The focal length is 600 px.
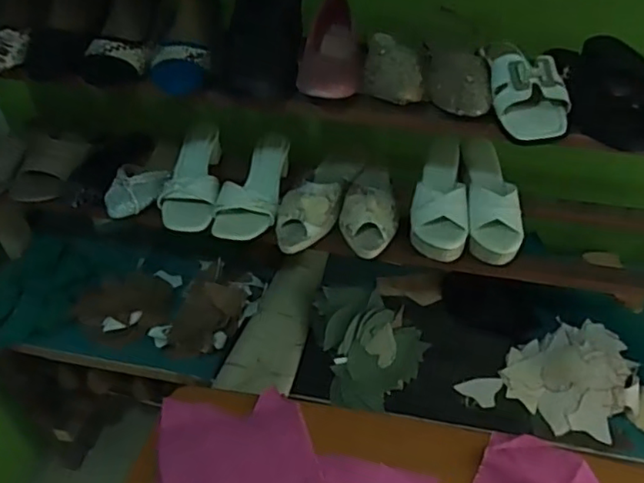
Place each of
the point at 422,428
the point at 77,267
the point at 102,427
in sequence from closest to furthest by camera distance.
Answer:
1. the point at 422,428
2. the point at 77,267
3. the point at 102,427

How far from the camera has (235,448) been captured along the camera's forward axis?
2.676 ft

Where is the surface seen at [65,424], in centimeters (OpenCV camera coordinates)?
(-61.0, 43.6, 139.4)

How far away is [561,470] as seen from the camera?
809mm

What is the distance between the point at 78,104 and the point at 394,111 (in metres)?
0.660

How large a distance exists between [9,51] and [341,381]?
0.672 metres

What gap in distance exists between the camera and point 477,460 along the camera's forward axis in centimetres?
84.1

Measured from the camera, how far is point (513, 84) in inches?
29.21

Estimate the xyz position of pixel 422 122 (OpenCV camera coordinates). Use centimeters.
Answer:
(12.5, -14.7, 77.2)

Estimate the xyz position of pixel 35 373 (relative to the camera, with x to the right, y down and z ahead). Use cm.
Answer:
(-63.1, 29.2, 130.3)

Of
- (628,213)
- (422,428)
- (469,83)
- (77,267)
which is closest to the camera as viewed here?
(469,83)

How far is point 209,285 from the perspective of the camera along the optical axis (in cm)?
108.1

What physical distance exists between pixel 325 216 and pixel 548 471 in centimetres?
47.4

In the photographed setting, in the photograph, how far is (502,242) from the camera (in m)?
0.882

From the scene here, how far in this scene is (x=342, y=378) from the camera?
3.271 feet

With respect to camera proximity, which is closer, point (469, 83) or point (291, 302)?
point (469, 83)

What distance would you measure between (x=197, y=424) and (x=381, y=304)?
0.400 meters

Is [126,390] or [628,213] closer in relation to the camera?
[628,213]

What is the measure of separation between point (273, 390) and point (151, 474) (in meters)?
0.209

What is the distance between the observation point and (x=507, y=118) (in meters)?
0.746

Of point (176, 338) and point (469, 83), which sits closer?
point (469, 83)

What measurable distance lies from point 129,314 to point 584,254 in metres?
0.918

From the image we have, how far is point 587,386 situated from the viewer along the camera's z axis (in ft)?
3.206
